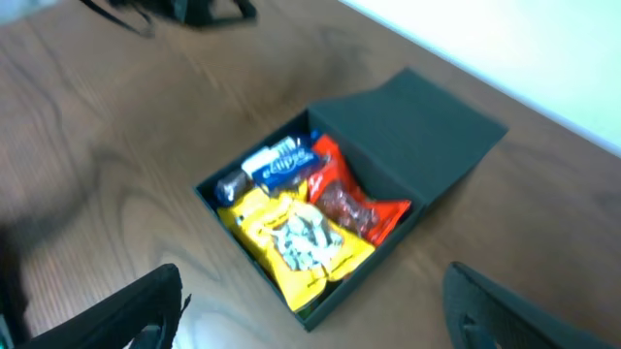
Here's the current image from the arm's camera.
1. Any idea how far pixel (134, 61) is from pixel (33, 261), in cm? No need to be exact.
I'd say 39 cm.
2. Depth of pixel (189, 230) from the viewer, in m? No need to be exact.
0.42 m.
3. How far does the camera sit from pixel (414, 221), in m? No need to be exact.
Maybe 0.37 m.
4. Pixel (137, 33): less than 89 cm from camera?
yes
